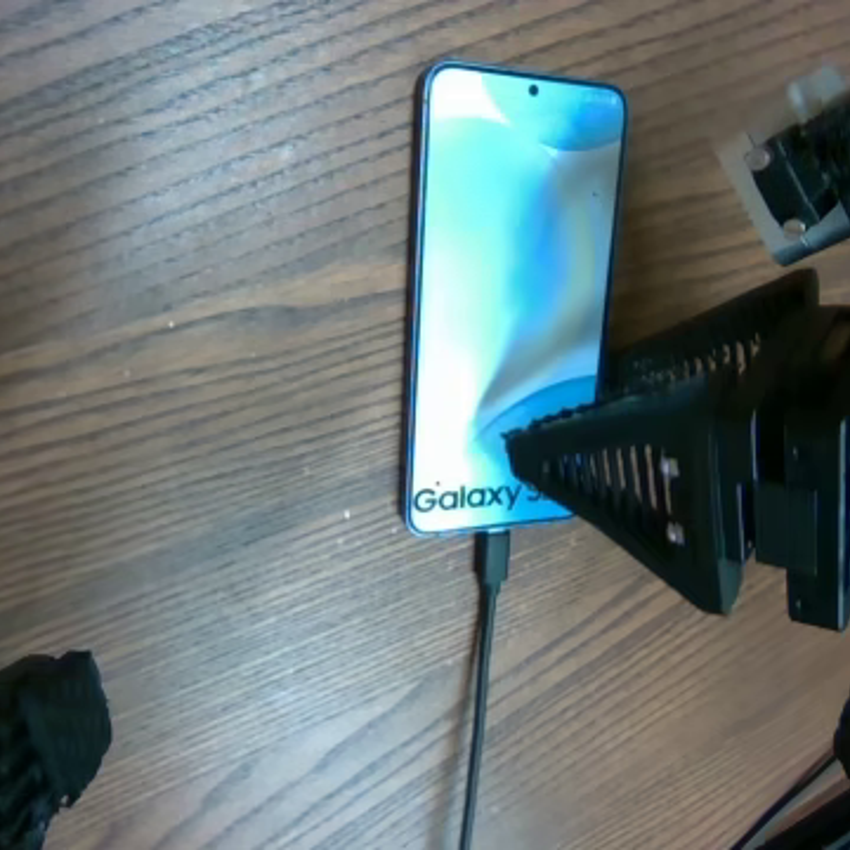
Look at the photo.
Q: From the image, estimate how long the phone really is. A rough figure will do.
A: 16 cm.
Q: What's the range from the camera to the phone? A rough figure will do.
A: 25 cm.
